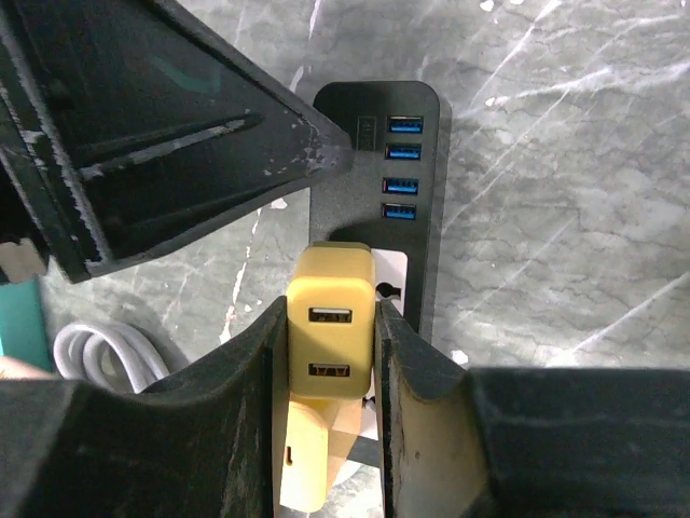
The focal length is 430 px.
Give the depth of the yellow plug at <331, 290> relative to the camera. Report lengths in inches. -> 5.0 inches
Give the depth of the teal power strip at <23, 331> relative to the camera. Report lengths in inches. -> 10.5 inches
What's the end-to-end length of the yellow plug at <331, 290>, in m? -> 0.052 metres
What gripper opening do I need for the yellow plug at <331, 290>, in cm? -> 2.6 centimetres
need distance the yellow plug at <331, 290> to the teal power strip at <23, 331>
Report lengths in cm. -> 25.1 centimetres
